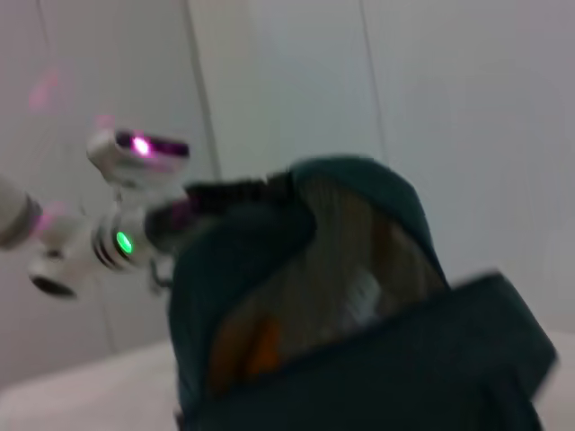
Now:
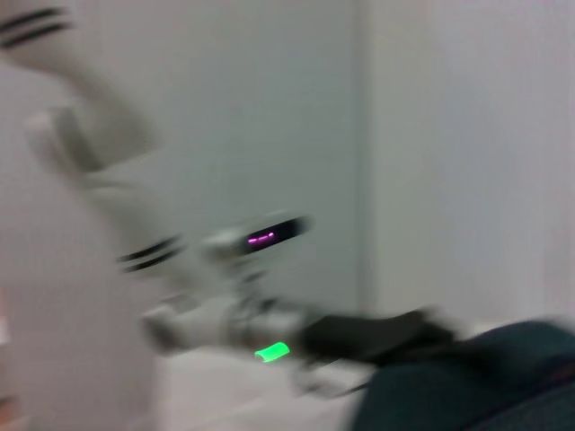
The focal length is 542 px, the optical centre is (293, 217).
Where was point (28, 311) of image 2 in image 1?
out of view
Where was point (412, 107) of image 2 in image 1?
[234, 120]
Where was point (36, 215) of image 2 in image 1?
out of view
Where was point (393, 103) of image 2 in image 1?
[216, 122]
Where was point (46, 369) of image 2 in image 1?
out of view
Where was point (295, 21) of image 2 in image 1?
[95, 56]
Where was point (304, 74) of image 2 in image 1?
[118, 108]
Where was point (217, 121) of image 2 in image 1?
[33, 175]
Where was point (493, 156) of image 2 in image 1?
[314, 148]
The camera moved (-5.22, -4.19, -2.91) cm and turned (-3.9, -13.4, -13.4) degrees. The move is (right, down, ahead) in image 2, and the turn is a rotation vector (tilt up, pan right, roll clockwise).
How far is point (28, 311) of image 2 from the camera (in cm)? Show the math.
In image 1: out of view, so can't triangulate
Depth ≈ 159.0 cm
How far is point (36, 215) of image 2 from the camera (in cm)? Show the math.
In image 1: out of view, so can't triangulate
Depth ≈ 147.2 cm
